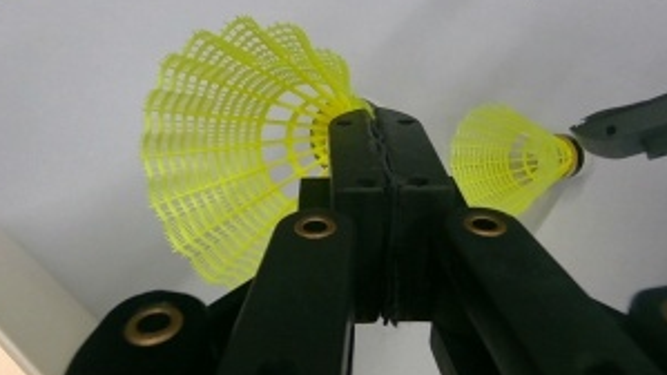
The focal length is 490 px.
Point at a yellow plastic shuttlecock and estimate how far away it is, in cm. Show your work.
Pixel: (511, 157)
Endpoints: (453, 138), (549, 185)
Span in the image = sqrt((549 - 453)^2 + (185 - 138)^2) = 107 px
Actual span ≈ 6.0 cm
Distance from the camera = focal length * actual span / span in the image = 490 * 6.0 / 107 = 27.5 cm
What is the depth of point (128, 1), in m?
0.32
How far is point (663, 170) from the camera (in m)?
0.32
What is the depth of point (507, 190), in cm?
28.6
